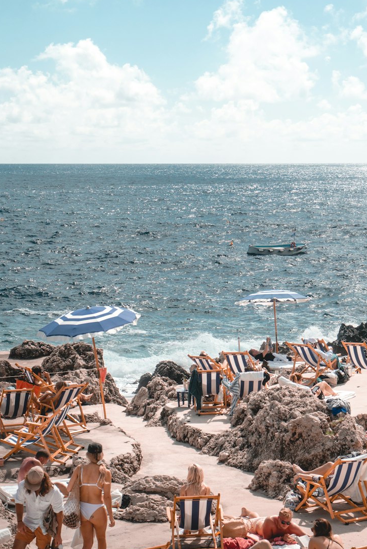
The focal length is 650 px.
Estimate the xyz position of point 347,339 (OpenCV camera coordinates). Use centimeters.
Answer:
(691, 275, 2744)

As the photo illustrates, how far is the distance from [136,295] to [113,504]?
34892mm

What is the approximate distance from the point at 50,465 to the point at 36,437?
0.69 meters

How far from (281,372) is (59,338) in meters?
6.65

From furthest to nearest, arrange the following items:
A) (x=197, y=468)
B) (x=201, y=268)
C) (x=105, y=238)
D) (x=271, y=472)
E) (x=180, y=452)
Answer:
(x=105, y=238) > (x=201, y=268) > (x=180, y=452) > (x=271, y=472) > (x=197, y=468)

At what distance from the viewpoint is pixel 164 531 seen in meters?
8.16

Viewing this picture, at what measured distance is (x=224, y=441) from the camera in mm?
12194

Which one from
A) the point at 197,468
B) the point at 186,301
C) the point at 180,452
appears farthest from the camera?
the point at 186,301

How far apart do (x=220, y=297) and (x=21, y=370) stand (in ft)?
87.0

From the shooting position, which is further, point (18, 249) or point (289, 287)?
point (18, 249)

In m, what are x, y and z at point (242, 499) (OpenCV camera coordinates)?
(0.89, 3.41, 9.65)

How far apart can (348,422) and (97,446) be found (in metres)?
5.22

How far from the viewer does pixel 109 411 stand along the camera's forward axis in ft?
53.4

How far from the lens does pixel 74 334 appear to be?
1245 centimetres

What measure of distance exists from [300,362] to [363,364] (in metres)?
1.74

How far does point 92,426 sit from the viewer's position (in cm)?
1264

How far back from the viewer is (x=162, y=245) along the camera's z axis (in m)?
68.2

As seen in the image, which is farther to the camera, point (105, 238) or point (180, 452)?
point (105, 238)

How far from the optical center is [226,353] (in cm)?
1646

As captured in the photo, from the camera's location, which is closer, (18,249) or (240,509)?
(240,509)

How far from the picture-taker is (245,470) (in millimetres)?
11205

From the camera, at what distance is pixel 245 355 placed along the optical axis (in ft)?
53.0

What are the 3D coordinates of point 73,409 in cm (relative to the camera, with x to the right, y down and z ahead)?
(-251, 308, 1463)
